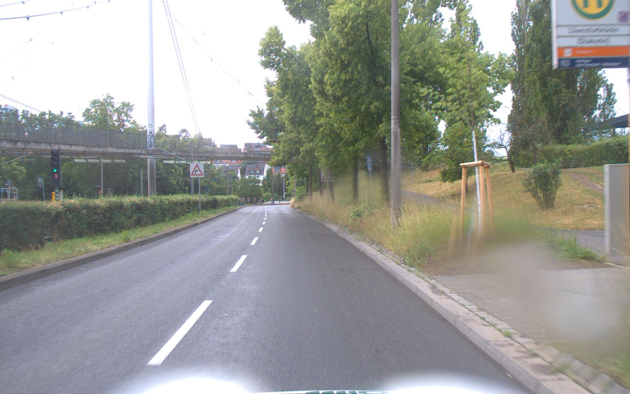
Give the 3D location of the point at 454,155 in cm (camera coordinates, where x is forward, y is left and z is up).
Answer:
(3219, -819, 224)

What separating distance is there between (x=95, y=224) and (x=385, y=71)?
11.0 metres

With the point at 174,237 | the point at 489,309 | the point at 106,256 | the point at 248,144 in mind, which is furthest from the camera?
the point at 248,144

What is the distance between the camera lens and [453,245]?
12871 millimetres

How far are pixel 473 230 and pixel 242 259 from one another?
18.8 feet

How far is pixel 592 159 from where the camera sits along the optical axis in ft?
128

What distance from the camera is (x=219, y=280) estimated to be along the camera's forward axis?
9.56 m

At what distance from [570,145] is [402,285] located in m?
39.6

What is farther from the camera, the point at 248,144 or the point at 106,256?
the point at 248,144

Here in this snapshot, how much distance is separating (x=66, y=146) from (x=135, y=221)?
39.1ft

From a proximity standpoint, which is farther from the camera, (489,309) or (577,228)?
(577,228)

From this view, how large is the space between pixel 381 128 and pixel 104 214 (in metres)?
10.3

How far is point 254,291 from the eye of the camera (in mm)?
8611

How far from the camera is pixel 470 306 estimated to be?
6.76 meters

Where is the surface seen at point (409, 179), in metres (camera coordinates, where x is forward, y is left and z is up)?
(56.54, -9.54, 1.51)

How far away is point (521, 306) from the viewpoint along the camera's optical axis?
6661 mm

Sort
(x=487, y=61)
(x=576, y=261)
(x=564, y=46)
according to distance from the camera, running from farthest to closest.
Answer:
(x=487, y=61) > (x=576, y=261) > (x=564, y=46)

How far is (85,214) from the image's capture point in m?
16.9

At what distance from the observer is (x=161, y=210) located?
2764 cm

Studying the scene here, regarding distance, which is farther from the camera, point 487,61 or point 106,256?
point 106,256

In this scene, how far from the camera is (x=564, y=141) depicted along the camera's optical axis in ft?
156

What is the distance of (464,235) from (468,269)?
4.63 ft

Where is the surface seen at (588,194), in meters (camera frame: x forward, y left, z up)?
(23.43, -11.85, -0.03)
